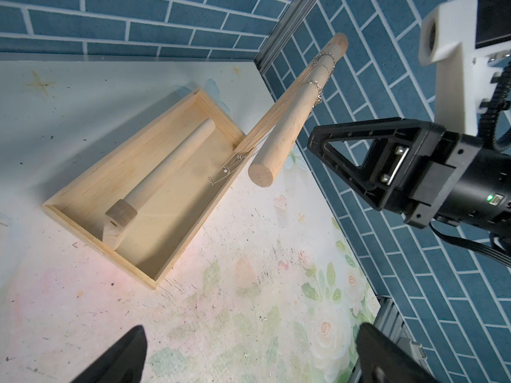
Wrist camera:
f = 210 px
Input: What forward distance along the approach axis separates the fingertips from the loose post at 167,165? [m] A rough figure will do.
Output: 0.13 meters.
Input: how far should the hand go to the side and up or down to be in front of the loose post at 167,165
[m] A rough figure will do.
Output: 0.08 meters to the left, then 0.03 meters up.
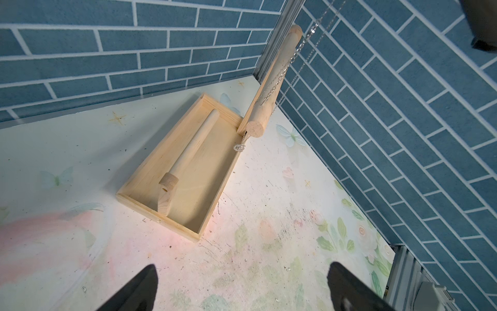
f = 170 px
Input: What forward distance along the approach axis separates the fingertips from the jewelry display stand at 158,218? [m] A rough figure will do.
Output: 0.16 meters.
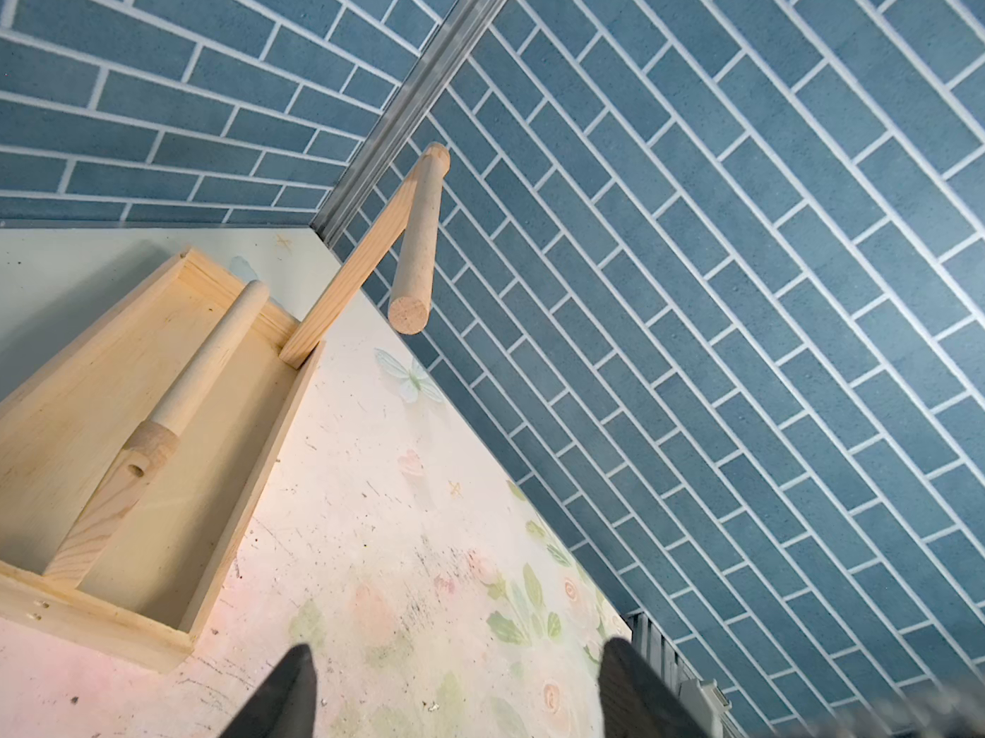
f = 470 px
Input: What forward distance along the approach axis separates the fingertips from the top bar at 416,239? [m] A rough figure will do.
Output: 0.19 meters.
